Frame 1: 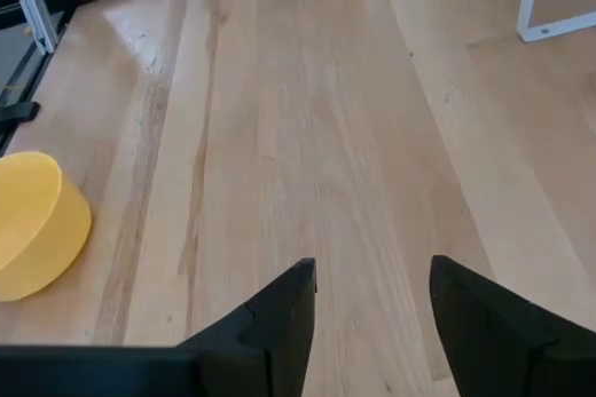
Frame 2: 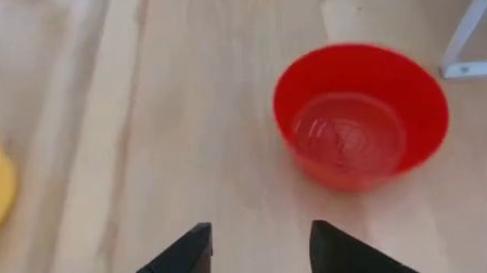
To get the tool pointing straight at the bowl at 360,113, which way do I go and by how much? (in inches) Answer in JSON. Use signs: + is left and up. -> {"left_in": -3.9, "up_in": 0.1}
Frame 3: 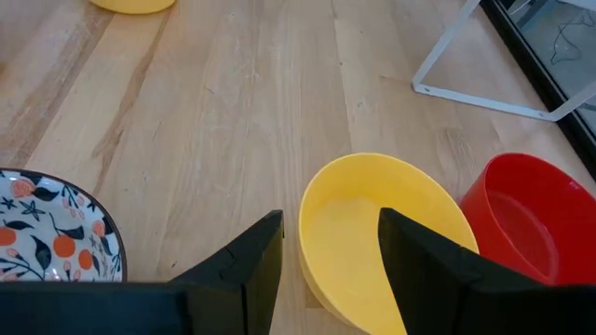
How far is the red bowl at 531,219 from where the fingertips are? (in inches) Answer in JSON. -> {"estimate_in": 10.7}
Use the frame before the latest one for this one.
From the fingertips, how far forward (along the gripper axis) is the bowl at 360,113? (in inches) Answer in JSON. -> {"estimate_in": 7.5}
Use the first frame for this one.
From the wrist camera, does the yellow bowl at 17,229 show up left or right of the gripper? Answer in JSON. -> {"estimate": "left"}
